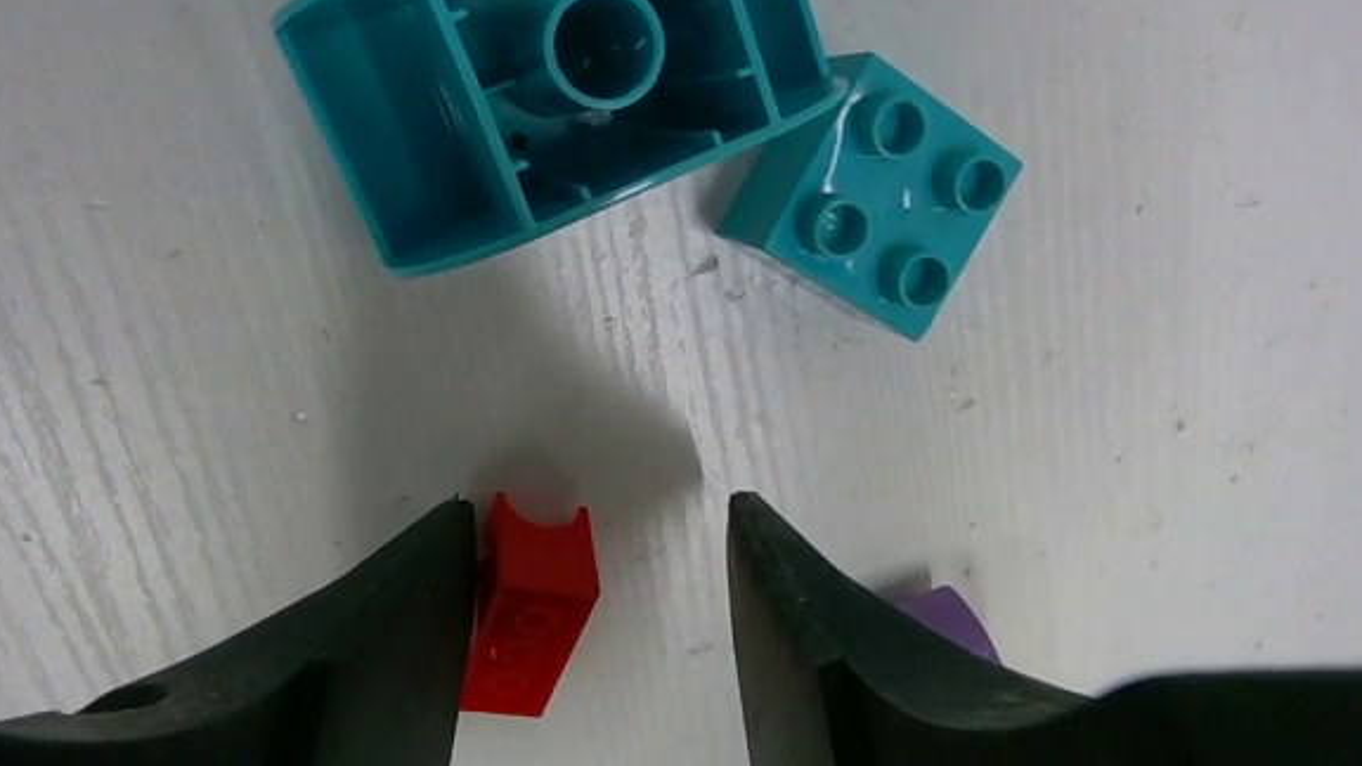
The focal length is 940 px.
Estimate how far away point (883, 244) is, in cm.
13.7
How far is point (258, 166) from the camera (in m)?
0.130
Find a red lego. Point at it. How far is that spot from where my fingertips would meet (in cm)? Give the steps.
Where the fingertips would meet: at (601, 517), depth ≈ 14.9 cm
Red lego: at (537, 596), depth ≈ 13.8 cm
Ahead = object depth - fingertip depth = 13.8 - 14.9 = -1.1 cm
Right of the fingertips ≈ -0.9 cm
Down from the fingertips ≈ 1.0 cm
Total distance = √(ahead² + right² + down²) = √((-1.1)² + (-0.9)² + 1.0²) = 1.7 cm
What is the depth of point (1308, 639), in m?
0.213
